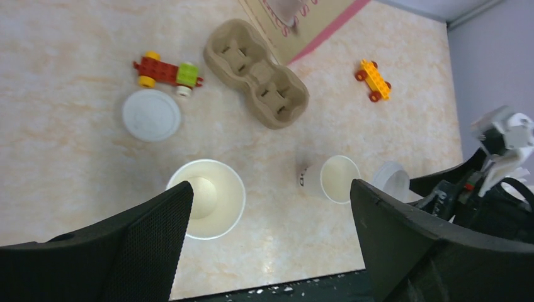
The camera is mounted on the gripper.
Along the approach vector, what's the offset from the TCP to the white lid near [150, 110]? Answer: Approximately 27.2 cm.
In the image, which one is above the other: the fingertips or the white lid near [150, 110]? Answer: The white lid near [150, 110].
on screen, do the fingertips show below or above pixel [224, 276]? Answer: Above.
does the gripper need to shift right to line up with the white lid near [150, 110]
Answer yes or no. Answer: No
